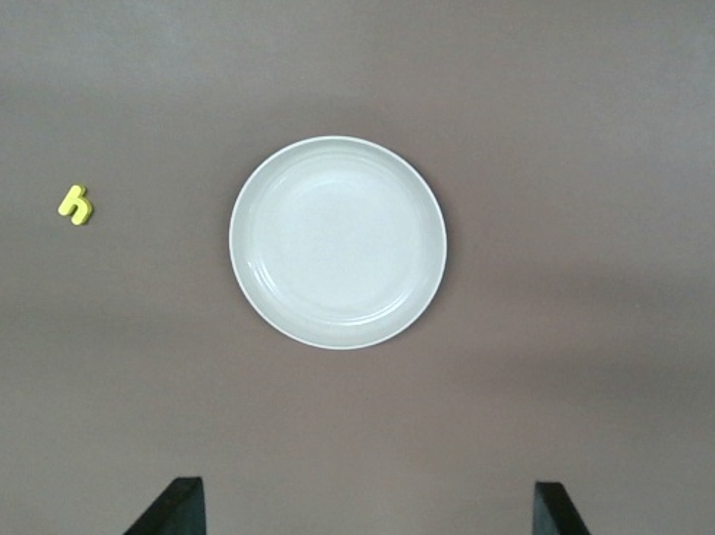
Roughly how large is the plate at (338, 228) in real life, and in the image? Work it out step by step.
Physical span ≈ 19.9 cm
Edge pixels: (229, 242), (445, 242)
Span in the image = 445 - 229 = 216 px
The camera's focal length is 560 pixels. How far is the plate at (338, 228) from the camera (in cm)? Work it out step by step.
Distance from the camera = focal length × physical span / span in the image = 560 × 19.9 / 216 = 51.6 cm
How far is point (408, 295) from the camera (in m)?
0.54
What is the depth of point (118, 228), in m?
0.54
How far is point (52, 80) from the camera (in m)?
0.50
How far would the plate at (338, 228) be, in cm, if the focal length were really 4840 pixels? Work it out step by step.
Distance from the camera = focal length × physical span / span in the image = 4840 × 19.9 / 216 = 445.9 cm
